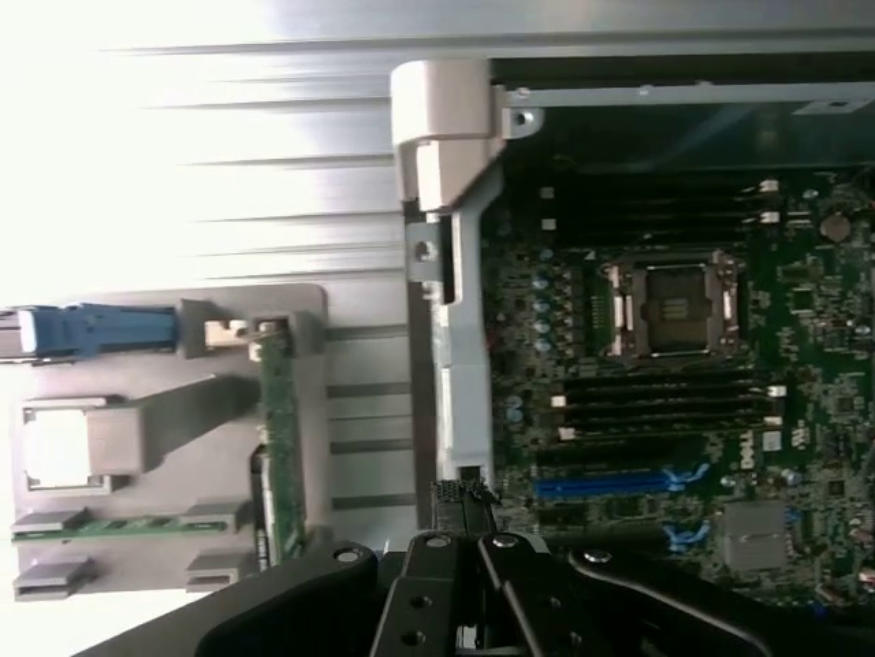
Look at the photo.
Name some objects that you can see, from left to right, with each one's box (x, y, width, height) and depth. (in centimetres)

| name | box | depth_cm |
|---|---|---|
| gray plastic block | [11, 508, 79, 26] | 34.7 |
| green RAM module | [12, 516, 215, 26] | 35.1 |
| gray plastic block | [14, 557, 83, 44] | 34.5 |
| blue plastic connector | [14, 304, 165, 56] | 23.5 |
| gray plastic block | [86, 404, 63, 72] | 23.0 |
| gray plastic block | [180, 501, 70, 31] | 35.0 |
| gray plastic block | [186, 550, 71, 43] | 35.0 |
| green circuit board | [253, 323, 52, 246] | 30.3 |
| gray plastic block | [288, 312, 37, 47] | 36.3 |
| gray metal computer chassis | [391, 59, 484, 426] | 20.7 |
| green circuit board | [483, 170, 392, 438] | 36.3 |
| blue plastic connector | [535, 464, 175, 34] | 36.1 |
| blue plastic connector | [663, 520, 48, 33] | 35.7 |

